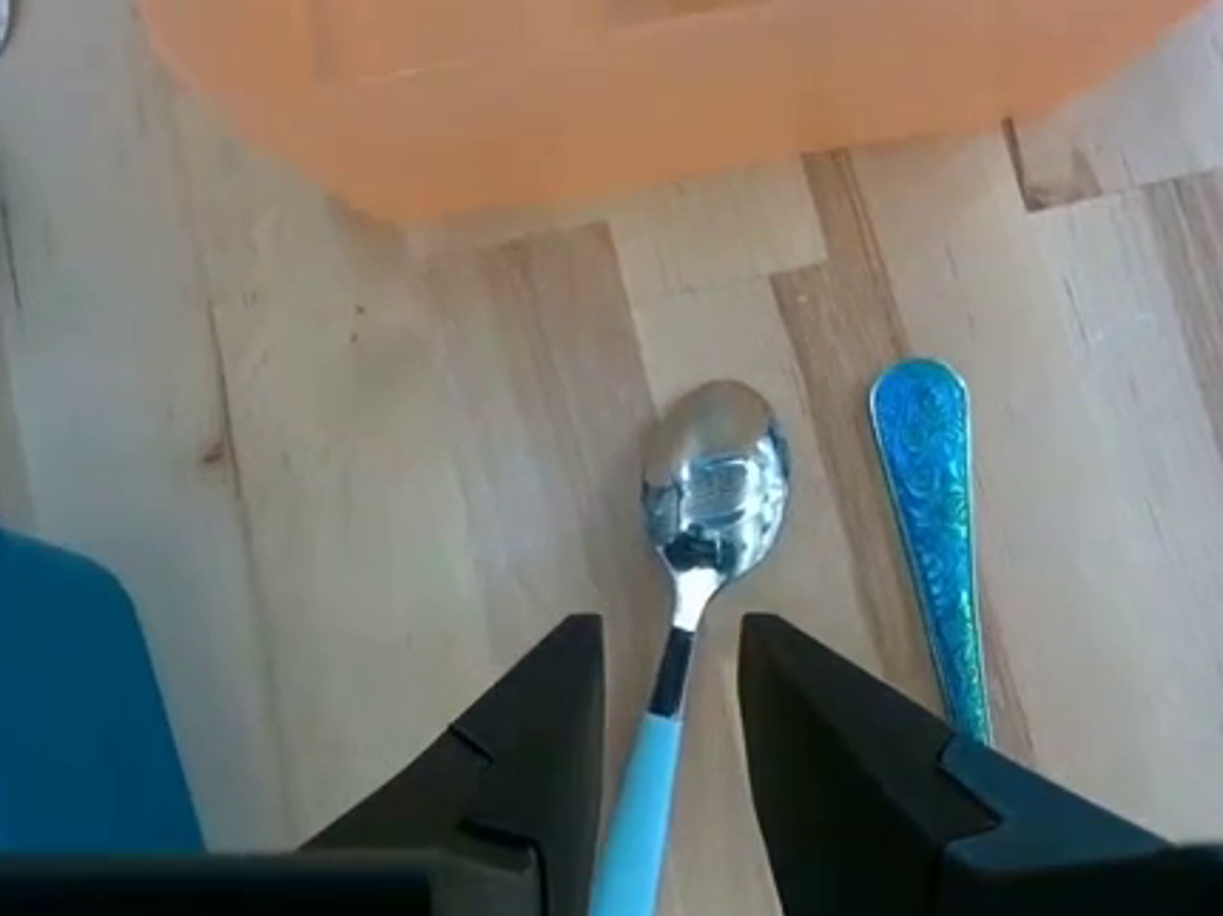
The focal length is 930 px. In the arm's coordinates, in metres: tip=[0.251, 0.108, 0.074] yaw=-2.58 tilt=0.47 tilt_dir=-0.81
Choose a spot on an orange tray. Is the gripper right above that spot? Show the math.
Orange tray: at (638, 103)
Spot straight below the gripper: (695, 636)
Offset right in the image ≈ -0.009 m
Offset up in the image ≈ 0.091 m
Image right, in the arm's axes = (cos(yaw), sin(yaw)) = (cos(-2.58), sin(-2.58)) = (-0.846, -0.533)
Image up, in the arm's axes = (-sin(yaw), cos(yaw)) = (0.533, -0.846)
Move = offset right × image right + offset up × image up = -0.009 × (-0.846, -0.533) + 0.091 × (0.533, -0.846) = (0.056, -0.072) m
New position = tip + move = (0.251, 0.108) + (0.056, -0.072) = (0.307, 0.036) m
Length of the move = √(0.056² + (-0.072)²) = 0.091 m
Lined up (within 0.02 m)? 0.091 ≥ 0.02, so no
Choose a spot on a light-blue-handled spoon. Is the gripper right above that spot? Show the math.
Light-blue-handled spoon: at (712, 499)
Spot straight below the gripper: (695, 636)
Offset right in the image ≈ 0.004 m
Offset up in the image ≈ 0.028 m
Image right, in the arm's axes = (cos(yaw), sin(yaw)) = (cos(-2.58), sin(-2.58)) = (-0.846, -0.533)
Image up, in the arm's axes = (-sin(yaw), cos(yaw)) = (0.533, -0.846)
Move = offset right × image right + offset up × image up = 0.004 × (-0.846, -0.533) + 0.028 × (0.533, -0.846) = (0.012, -0.026) m
New position = tip + move = (0.251, 0.108) + (0.012, -0.026) = (0.263, 0.082) m
Length of the move = √(0.012² + (-0.026)²) = 0.029 m
Lined up (within 0.02 m)? 0.029 ≥ 0.02, so no
